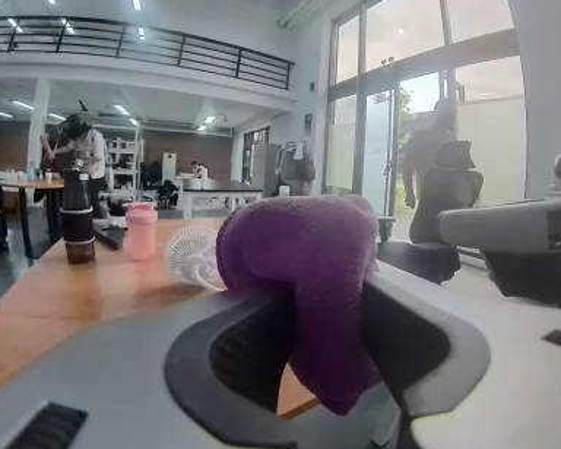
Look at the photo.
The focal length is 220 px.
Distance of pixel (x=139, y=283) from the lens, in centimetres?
52.6
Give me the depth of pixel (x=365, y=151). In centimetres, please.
336.5
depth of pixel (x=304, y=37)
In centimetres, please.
396.7
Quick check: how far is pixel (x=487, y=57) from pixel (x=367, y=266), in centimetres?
323.1
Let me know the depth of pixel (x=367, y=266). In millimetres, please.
91
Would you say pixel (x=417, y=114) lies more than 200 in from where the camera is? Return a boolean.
false
